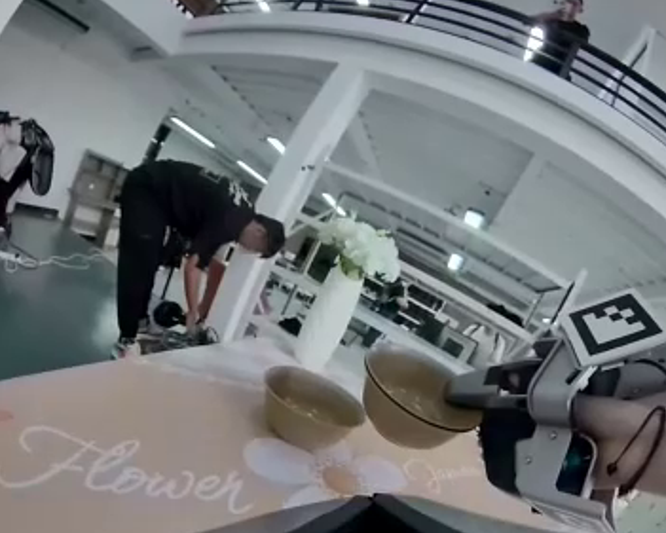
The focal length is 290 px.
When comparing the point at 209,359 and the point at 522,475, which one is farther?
the point at 209,359

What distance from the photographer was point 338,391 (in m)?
0.320

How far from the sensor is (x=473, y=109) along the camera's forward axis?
6.095 ft

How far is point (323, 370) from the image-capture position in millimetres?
512

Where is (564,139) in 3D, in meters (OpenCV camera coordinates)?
(1.450, -0.937, 1.553)

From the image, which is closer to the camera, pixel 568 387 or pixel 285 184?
pixel 568 387

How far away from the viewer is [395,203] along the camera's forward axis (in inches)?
90.87

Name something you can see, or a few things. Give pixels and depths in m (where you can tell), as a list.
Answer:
- lifted bowl (414, 399): 0.252 m
- resting bowl (314, 410)

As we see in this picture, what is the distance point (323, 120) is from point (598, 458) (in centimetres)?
235.0

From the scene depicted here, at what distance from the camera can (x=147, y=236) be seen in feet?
4.402

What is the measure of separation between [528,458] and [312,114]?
94.88 inches

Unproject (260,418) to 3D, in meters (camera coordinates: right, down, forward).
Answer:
(-0.082, 0.159, 0.277)

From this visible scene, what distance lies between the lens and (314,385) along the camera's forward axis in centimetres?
32.3

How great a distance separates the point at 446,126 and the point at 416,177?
1387 millimetres

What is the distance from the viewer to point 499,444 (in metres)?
0.170

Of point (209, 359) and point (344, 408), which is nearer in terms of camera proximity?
point (344, 408)

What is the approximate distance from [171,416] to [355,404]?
0.636 feet

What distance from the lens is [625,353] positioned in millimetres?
114
